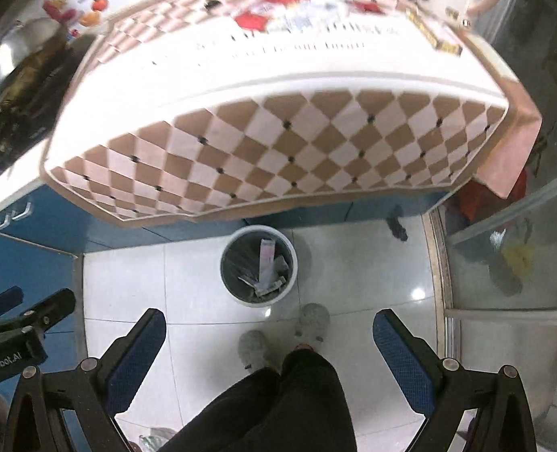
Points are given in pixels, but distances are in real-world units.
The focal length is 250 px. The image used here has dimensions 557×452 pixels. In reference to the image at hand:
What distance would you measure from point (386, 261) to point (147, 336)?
999 mm

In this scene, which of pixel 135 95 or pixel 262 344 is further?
pixel 262 344

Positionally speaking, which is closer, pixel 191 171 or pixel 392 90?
pixel 392 90

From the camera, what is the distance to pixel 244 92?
0.896 ft

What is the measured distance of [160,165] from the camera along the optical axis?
36.3 centimetres

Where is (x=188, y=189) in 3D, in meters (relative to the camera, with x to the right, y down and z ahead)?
(-0.167, -0.068, 0.437)

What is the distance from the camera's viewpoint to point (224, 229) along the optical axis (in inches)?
35.03

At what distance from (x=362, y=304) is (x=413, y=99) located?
0.816m

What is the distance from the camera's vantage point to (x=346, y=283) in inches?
36.92

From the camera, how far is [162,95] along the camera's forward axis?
0.946ft

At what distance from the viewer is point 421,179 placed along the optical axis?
465 mm

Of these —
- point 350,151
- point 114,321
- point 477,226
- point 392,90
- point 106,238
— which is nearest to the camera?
point 392,90

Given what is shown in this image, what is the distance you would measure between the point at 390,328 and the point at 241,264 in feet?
2.533

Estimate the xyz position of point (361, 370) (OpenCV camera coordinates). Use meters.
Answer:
(0.338, 0.574, 0.836)

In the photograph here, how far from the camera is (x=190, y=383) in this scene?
0.879m

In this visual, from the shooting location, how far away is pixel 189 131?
30.7 centimetres

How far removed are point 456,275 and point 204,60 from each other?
3.555ft

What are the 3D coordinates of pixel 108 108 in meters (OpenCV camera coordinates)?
(-0.274, -0.198, 0.302)

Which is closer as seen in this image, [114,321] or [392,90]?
[392,90]

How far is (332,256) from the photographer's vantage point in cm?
97.1

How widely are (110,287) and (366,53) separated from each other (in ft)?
4.439

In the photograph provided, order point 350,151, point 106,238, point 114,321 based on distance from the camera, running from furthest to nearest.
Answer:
point 114,321 → point 106,238 → point 350,151

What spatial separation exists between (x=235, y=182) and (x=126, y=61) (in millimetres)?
351
